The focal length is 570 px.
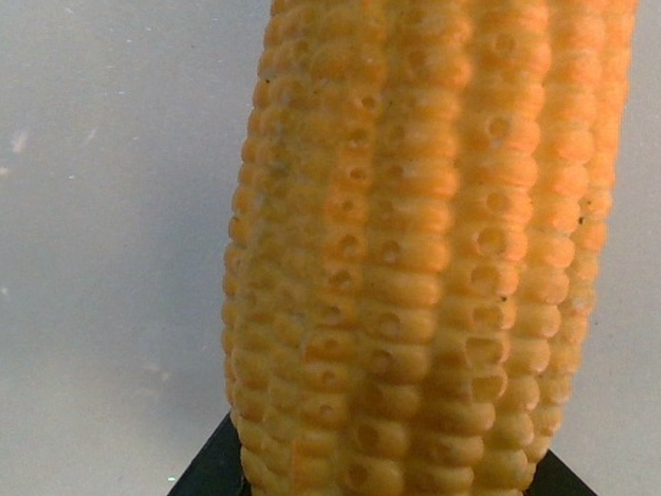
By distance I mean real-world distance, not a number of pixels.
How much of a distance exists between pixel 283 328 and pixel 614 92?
1.76 inches

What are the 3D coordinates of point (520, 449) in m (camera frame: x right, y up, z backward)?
(0.021, -0.022, -0.063)

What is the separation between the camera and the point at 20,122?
0.116 meters

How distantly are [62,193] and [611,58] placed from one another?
10.2cm

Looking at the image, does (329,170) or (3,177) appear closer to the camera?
(329,170)

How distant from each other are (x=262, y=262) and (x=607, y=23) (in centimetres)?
4.5

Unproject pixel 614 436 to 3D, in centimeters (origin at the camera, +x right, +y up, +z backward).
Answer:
(5.8, -3.8, -11.5)

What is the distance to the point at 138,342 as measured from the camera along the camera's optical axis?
121 mm

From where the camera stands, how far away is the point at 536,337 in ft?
0.202

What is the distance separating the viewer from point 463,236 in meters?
0.059

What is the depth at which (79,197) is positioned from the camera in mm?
117

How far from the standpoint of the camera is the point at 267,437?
0.065m

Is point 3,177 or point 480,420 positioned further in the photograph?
point 3,177

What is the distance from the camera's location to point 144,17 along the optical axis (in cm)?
11.3

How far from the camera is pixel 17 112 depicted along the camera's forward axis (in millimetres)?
116

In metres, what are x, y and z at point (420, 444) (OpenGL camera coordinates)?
(0.010, -0.021, -0.060)

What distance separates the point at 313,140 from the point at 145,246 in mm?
68

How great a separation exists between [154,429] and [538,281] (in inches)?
3.74

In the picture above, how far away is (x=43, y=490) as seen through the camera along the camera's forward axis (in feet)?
0.415

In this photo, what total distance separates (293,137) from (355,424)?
0.032 meters
